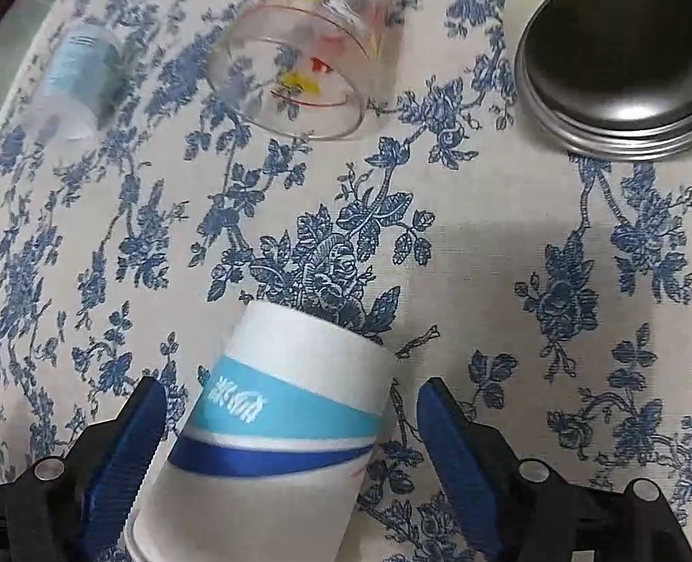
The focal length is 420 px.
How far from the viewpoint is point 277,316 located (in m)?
0.114

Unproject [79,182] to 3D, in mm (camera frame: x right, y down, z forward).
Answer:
(-178, -67, 238)

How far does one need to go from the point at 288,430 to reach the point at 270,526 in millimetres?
26

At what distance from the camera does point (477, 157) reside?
158mm

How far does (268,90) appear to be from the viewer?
0.199 m

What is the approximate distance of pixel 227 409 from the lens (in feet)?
0.339

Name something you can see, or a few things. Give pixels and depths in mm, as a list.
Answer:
- paper cup (274, 454): 98 mm

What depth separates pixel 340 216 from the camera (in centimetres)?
17.1

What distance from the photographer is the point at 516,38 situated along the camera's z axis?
10.0 cm

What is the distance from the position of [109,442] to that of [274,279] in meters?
0.106

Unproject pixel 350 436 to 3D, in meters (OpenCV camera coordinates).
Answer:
(0.002, 0.041, 0.107)

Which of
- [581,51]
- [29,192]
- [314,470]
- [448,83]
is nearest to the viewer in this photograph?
[314,470]

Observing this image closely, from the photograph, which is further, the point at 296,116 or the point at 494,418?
the point at 296,116

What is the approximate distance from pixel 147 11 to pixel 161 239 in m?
0.230

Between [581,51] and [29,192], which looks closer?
[581,51]

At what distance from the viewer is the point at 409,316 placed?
6.02 inches

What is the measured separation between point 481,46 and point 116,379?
24.2 centimetres

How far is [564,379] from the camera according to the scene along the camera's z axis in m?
0.130
